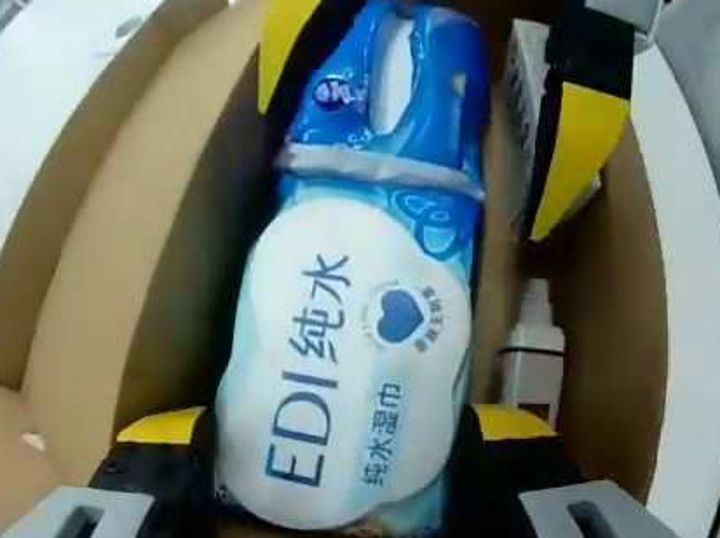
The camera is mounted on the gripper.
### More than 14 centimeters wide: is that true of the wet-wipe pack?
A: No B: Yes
A

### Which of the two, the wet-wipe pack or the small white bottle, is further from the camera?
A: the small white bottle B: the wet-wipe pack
A

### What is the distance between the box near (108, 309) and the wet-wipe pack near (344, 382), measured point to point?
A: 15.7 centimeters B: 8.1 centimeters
B

